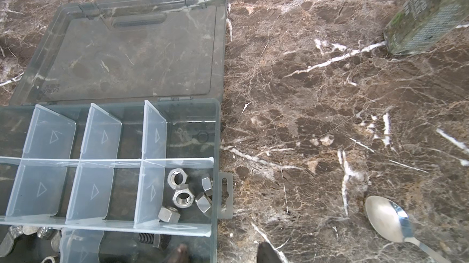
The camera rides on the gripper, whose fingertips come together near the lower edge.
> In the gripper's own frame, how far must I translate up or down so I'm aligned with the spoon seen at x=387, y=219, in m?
Down 0.057 meters
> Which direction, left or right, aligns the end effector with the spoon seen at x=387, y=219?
Right
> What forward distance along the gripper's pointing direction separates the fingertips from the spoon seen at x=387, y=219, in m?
0.074 meters
